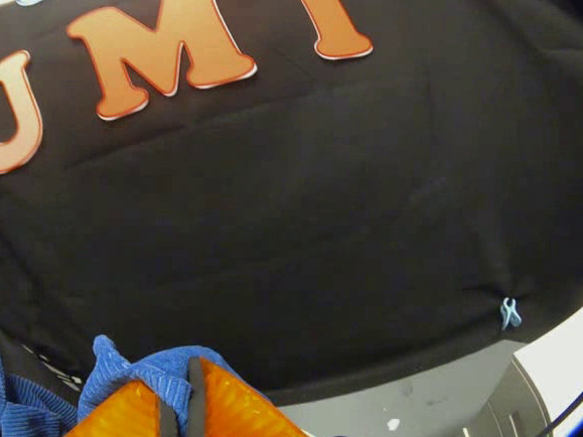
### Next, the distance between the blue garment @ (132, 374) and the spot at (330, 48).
around 79.5 centimetres

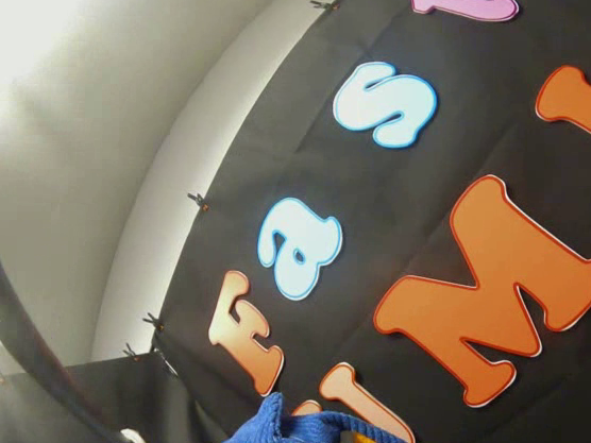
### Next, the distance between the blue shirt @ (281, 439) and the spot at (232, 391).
around 88.5 centimetres

